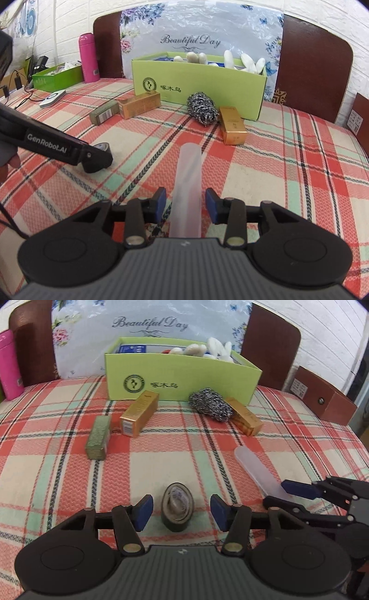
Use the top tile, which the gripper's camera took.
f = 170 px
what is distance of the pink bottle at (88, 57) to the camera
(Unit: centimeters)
Estimated at 48.7cm.
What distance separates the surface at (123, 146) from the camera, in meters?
It's about 0.237m away.
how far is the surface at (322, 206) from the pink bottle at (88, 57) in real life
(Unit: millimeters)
approx 741mm
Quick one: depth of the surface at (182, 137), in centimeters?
It's 25.4cm away.
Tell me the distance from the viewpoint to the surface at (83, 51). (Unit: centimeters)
Somewhere near 46.2cm.
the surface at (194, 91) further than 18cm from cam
Yes.
